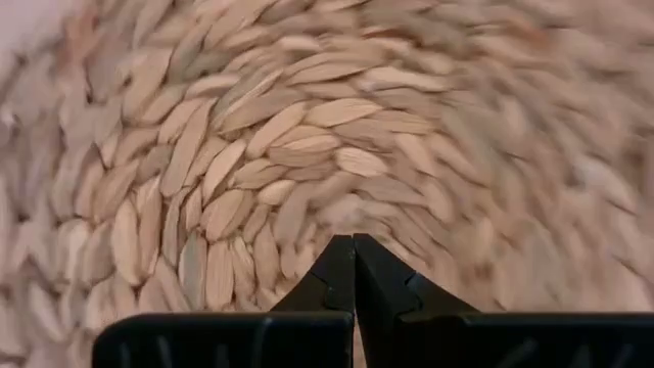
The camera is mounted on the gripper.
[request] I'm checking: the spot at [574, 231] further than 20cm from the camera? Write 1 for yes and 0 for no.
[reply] 0
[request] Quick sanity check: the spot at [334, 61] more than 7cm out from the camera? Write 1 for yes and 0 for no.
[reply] 1
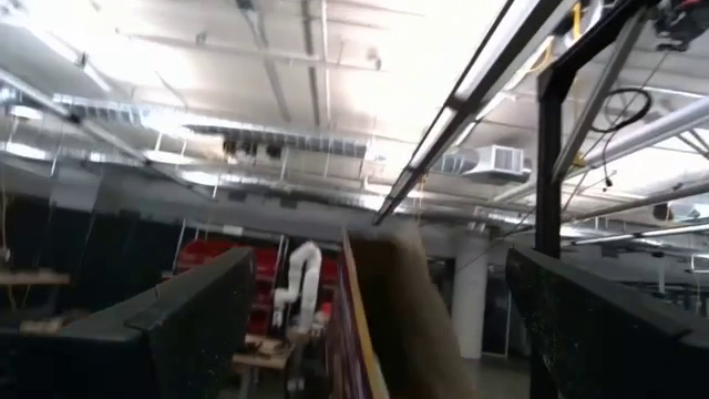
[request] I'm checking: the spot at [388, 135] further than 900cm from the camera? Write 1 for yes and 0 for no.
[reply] 0
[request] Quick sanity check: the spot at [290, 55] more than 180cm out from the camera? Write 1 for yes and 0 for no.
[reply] 1
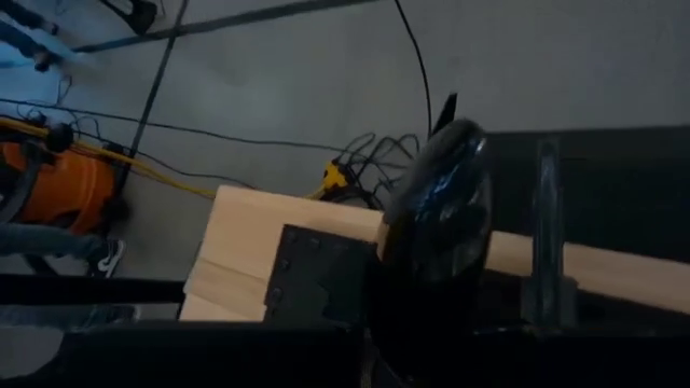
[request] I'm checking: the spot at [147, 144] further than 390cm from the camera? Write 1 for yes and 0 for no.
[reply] 0
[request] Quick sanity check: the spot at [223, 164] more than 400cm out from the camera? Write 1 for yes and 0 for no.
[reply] 0
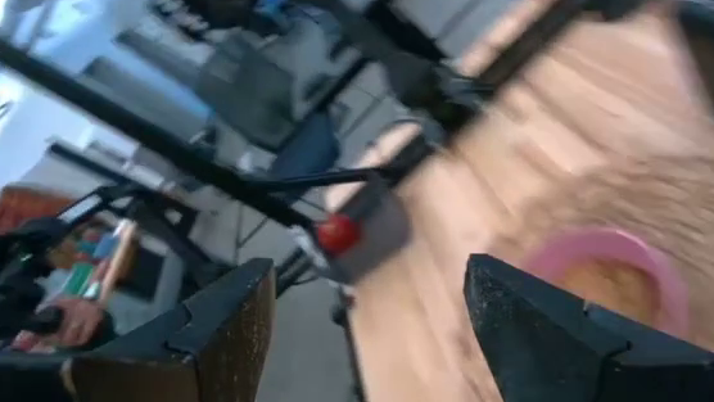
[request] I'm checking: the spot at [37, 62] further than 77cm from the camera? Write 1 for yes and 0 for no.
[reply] 0
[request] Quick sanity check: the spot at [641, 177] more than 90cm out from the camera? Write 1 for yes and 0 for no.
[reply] 0
